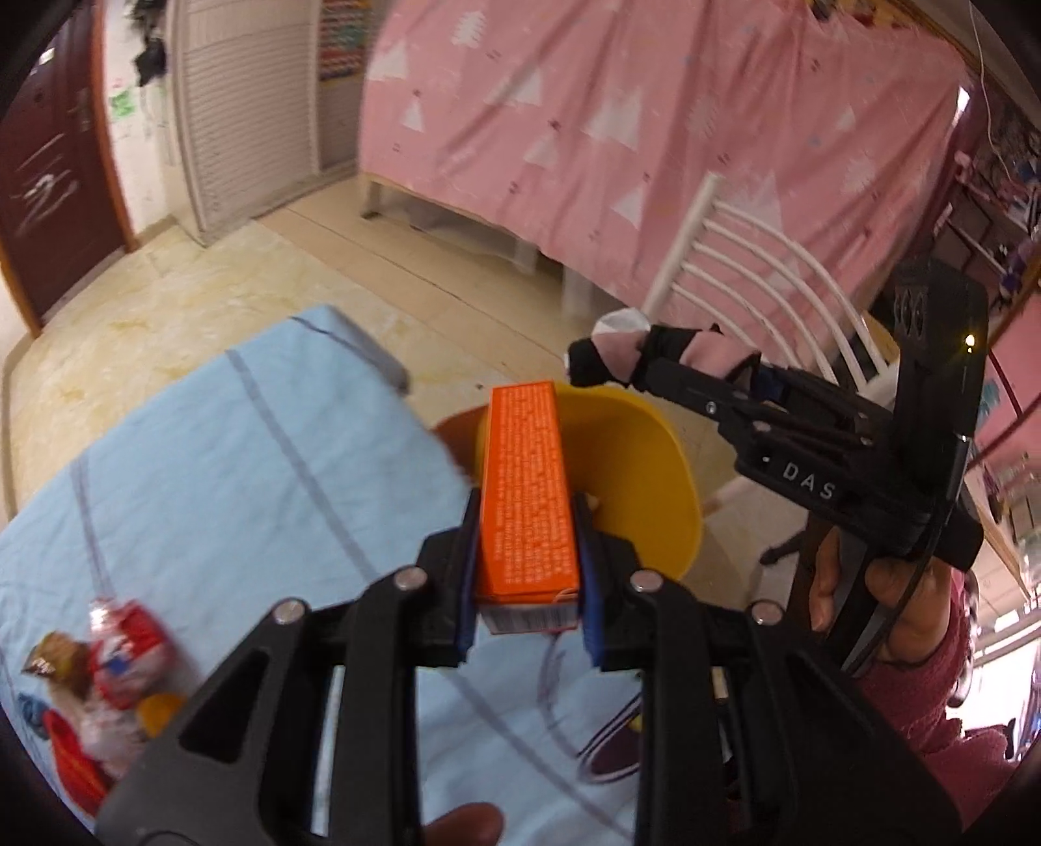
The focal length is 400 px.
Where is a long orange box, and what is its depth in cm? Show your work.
Position in the image: (524, 494)
Opposite edges: (481, 495), (571, 492)
Size in the image = √((571 - 481)² + (495 - 492)²) = 90 px
True size ≈ 2.4 cm
Distance = focal length × true size / size in the image = 400 × 2.4 / 90 = 10.7 cm
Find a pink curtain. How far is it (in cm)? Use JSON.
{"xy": [650, 129], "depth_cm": 92.7}
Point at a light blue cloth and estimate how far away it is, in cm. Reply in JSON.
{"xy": [228, 467], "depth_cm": 18.5}
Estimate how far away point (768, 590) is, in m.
0.95
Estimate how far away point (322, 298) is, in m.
1.30
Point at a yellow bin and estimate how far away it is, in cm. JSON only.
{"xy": [644, 476], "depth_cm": 44.8}
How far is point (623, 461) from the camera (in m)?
0.47
